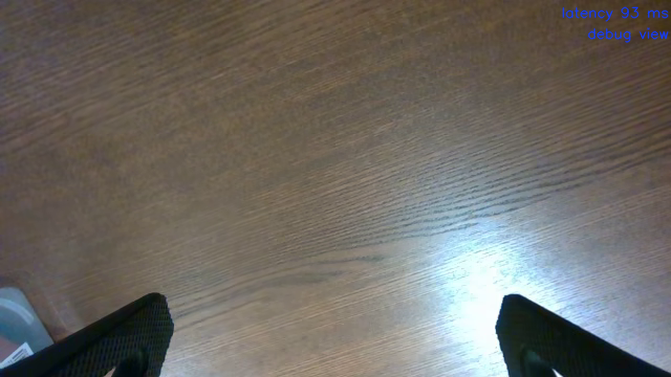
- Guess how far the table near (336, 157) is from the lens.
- About 0.247 m
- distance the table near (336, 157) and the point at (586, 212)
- About 0.198 m
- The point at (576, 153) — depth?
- About 0.249 m
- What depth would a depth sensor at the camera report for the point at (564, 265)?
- About 0.272 m
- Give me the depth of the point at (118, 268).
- About 0.267 m
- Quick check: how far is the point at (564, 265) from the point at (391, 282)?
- About 0.140 m
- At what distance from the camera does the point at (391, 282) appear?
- About 0.273 m
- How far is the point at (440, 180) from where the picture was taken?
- About 0.253 m
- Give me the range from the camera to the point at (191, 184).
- About 0.251 m
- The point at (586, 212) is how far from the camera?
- About 0.260 m
